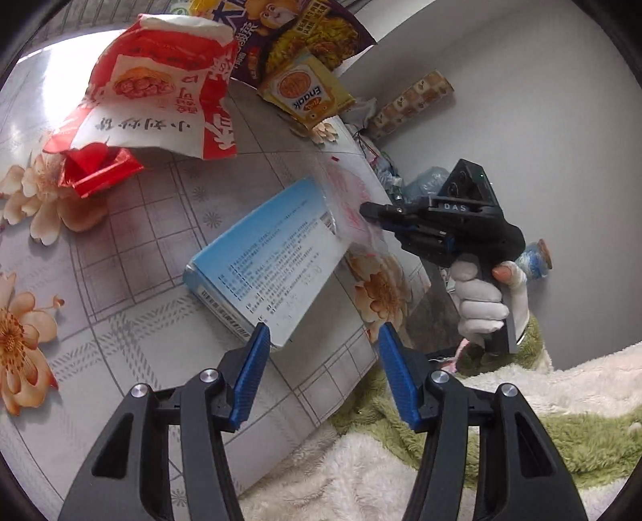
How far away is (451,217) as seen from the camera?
0.188 metres

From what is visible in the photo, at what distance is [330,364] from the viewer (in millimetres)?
184

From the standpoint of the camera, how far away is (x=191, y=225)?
15.6cm

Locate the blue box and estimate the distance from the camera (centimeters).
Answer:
(265, 255), 15.2 centimeters

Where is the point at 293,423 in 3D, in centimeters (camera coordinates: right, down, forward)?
(-1.9, 10.6, 14.6)

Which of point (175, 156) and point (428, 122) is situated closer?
point (175, 156)

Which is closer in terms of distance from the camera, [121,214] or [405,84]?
[121,214]

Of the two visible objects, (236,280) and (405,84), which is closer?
(236,280)

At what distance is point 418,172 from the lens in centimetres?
160.8

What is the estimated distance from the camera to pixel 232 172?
196 mm

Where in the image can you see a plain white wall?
[541, 120]

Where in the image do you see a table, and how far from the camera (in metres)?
(133,255), 0.122 metres

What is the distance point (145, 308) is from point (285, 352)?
0.099 metres

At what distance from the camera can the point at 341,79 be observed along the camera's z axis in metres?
1.102

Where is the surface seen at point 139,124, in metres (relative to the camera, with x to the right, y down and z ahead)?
(-0.137, -0.110, 0.124)

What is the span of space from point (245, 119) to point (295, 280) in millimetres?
199

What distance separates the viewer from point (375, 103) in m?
1.318

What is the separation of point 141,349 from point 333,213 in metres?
0.184

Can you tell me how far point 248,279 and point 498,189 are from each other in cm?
179.7

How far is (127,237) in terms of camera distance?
0.401ft
